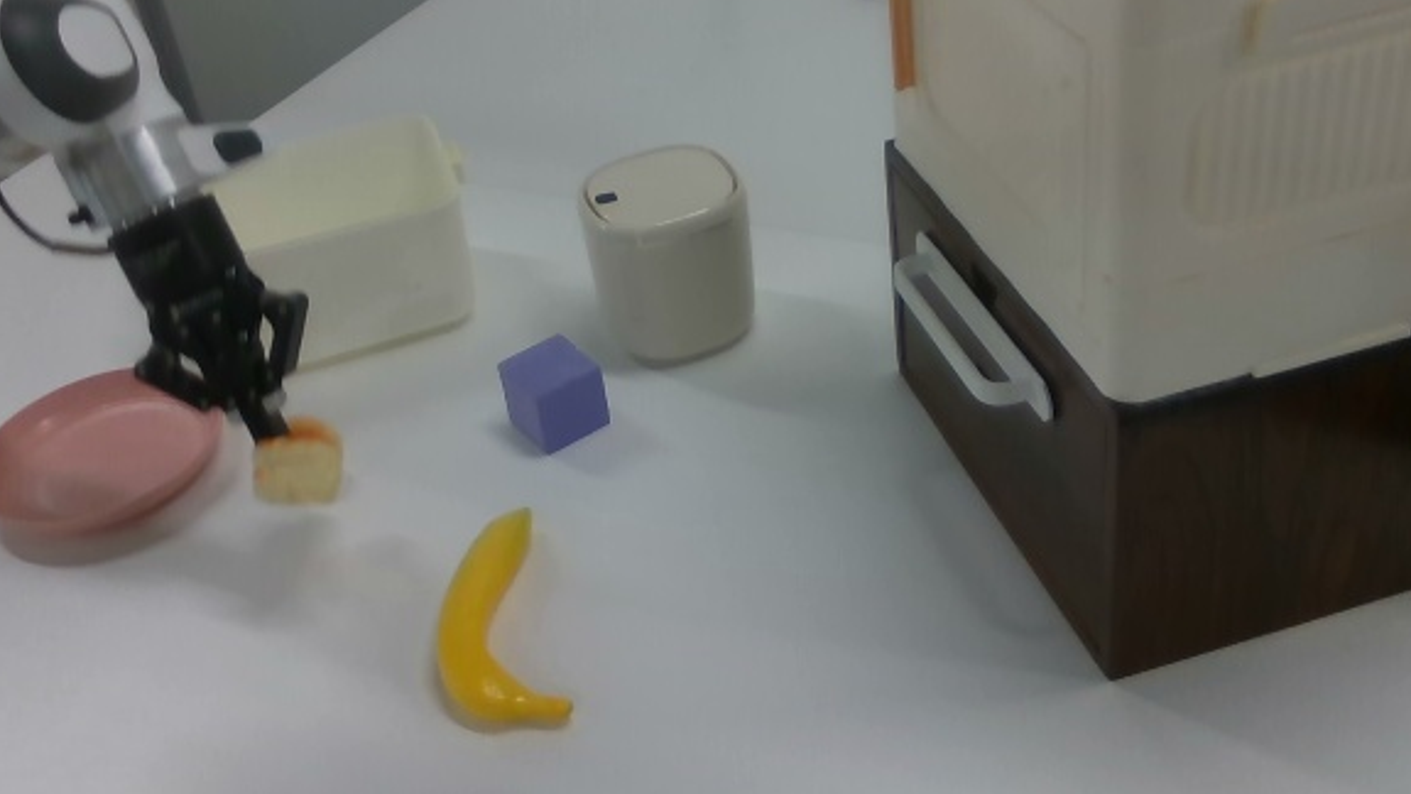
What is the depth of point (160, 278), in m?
0.97
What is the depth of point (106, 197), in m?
0.96
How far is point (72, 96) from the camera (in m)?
0.88
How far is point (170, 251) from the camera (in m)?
0.97
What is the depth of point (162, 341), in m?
1.01
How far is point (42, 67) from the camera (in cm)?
86.1
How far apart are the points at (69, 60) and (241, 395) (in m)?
0.26
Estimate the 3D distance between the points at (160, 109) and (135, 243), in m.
0.09
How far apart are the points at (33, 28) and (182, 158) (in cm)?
14.1
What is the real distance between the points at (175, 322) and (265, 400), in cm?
8.0
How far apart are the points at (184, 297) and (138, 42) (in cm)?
17.1
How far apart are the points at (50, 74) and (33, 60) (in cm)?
1.2
